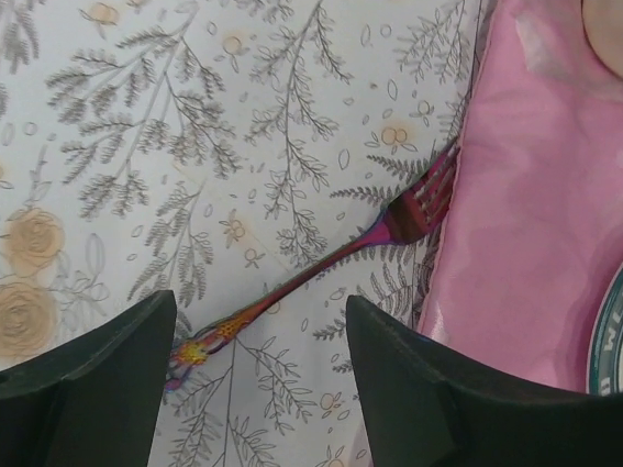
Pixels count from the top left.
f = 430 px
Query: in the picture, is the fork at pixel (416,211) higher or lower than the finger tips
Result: higher
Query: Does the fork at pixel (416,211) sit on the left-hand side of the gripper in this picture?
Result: no
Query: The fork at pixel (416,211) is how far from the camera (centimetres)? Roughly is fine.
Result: 21 cm
